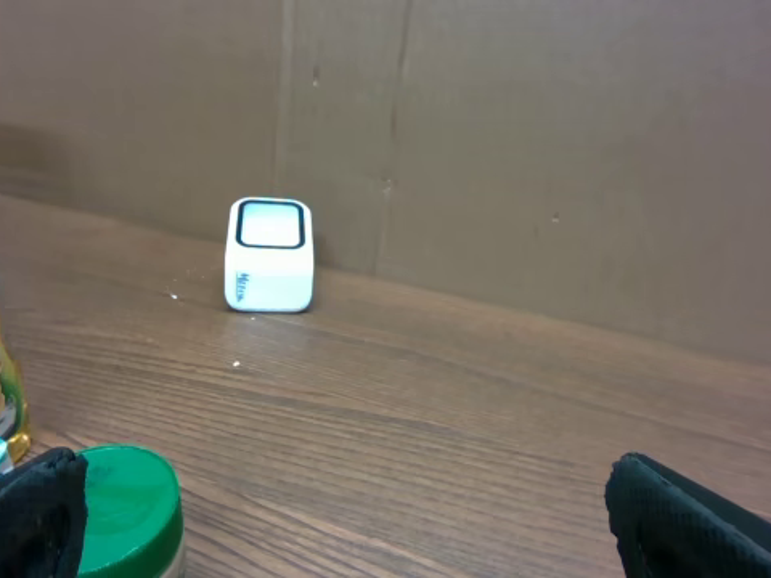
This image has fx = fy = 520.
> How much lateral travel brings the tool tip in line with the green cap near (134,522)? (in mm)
90 mm to the left
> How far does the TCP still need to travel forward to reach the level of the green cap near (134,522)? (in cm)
About 7.5 cm
